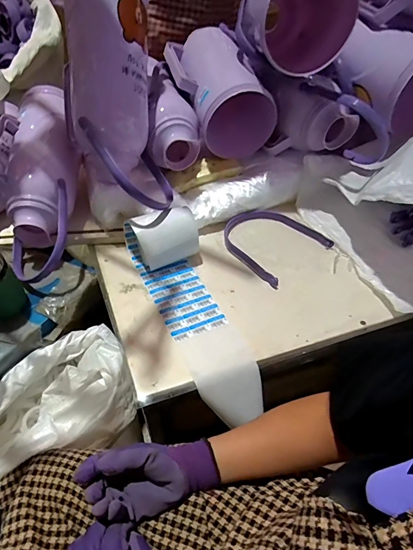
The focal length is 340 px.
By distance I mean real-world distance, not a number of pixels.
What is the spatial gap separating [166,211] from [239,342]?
289mm

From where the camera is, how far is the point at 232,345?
0.59 meters

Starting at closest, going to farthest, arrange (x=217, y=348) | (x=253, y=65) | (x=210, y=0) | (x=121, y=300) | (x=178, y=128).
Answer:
(x=217, y=348) < (x=121, y=300) < (x=178, y=128) < (x=253, y=65) < (x=210, y=0)

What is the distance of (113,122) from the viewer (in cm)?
66.2

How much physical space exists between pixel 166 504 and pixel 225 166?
0.70 m

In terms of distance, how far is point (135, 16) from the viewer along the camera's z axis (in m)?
0.65

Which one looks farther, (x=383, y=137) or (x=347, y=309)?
(x=383, y=137)

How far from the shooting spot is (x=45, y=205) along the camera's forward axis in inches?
26.28

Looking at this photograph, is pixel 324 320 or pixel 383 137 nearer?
pixel 324 320

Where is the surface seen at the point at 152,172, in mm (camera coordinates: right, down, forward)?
(-120, -222, 765)

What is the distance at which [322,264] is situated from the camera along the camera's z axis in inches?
30.18

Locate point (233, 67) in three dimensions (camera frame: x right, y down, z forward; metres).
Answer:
(0.054, -0.455, 0.820)

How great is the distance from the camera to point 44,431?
51.3cm

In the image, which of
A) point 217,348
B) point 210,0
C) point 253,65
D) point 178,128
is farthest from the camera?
point 210,0

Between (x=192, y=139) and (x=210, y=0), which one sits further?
(x=210, y=0)

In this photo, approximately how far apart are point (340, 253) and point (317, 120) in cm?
33.7

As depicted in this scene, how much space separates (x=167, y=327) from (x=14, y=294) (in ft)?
0.99

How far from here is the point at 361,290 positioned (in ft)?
2.33

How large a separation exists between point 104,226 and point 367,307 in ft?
1.80

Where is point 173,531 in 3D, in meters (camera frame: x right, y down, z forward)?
(-0.042, 0.330, 0.410)

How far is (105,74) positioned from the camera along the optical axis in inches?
24.87

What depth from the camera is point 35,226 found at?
0.65 meters

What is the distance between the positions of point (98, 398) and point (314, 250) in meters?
0.56
